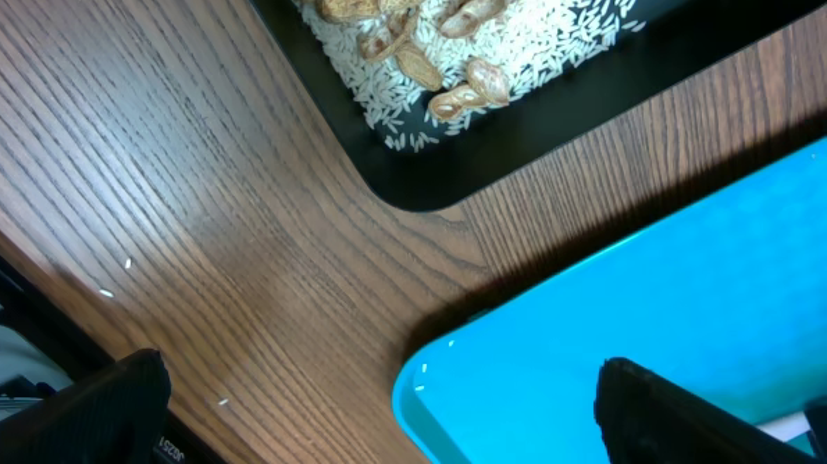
If you want to line up with the black tray near <708, 18>, is it a left or a right move?
Answer: Right
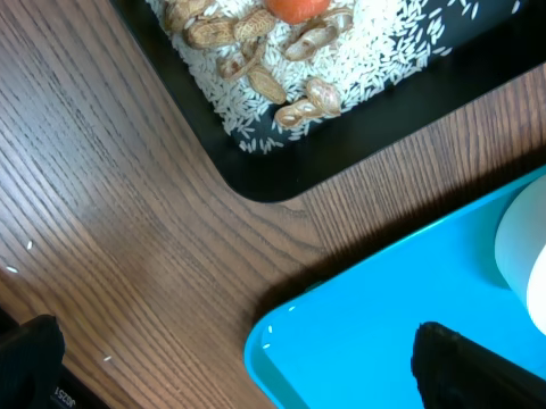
If you want to line up with the black tray near <509, 43>, is it a left or a right move?
Answer: Right
